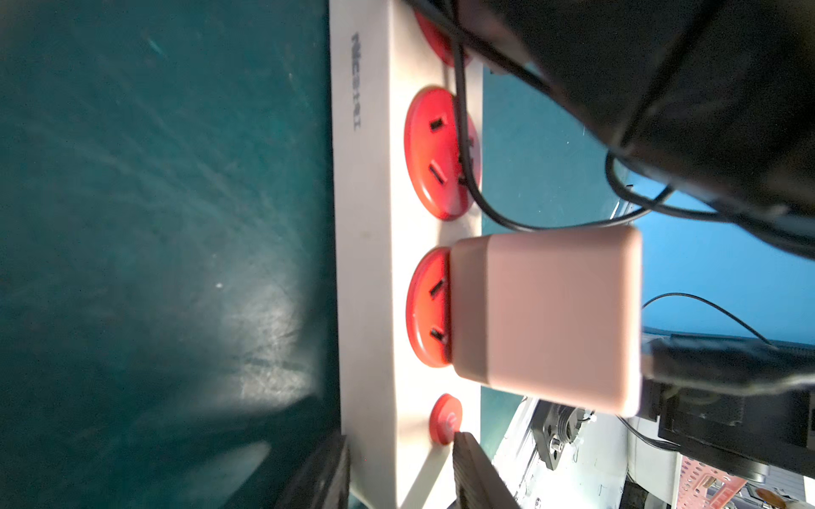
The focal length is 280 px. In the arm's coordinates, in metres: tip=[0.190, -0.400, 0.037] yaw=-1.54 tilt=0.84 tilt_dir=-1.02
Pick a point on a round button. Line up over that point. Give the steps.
Round button: pixel (446, 418)
Spot straight below the gripper: (403, 432)
Error right in the image: about 0.008 m
Error up in the image: about 0.007 m
Image right, in the arm's axes = (cos(yaw), sin(yaw)) = (cos(-1.54), sin(-1.54)) = (0.031, -1.000)
Image up, in the arm's axes = (-sin(yaw), cos(yaw)) = (1.000, 0.031)
Move = error right * image right + error up * image up = 0.008 * (0.031, -1.000) + 0.007 * (1.000, 0.031) = (0.007, -0.008) m
New position = tip + move = (0.190, -0.400) + (0.007, -0.008) = (0.197, -0.408) m
Length of the move = sqrt(0.007^2 + (-0.008)^2) = 0.011 m
Already lined up (within 0.02 m)? 0.011 < 0.02, so yes
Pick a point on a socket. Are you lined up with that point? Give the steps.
Socket: pixel (430, 306)
Spot straight below the gripper: (403, 432)
Error right in the image: about 0.001 m
Error up in the image: about 0.042 m
Image right, in the arm's axes = (cos(yaw), sin(yaw)) = (cos(-1.54), sin(-1.54)) = (0.031, -1.000)
Image up, in the arm's axes = (-sin(yaw), cos(yaw)) = (1.000, 0.031)
Move = error right * image right + error up * image up = 0.001 * (0.031, -1.000) + 0.042 * (1.000, 0.031) = (0.042, 0.000) m
New position = tip + move = (0.190, -0.400) + (0.042, 0.000) = (0.232, -0.400) m
Length of the move = sqrt(0.042^2 + 0.000^2) = 0.042 m
Lined up (within 0.02 m)? 0.042 >= 0.02, so no
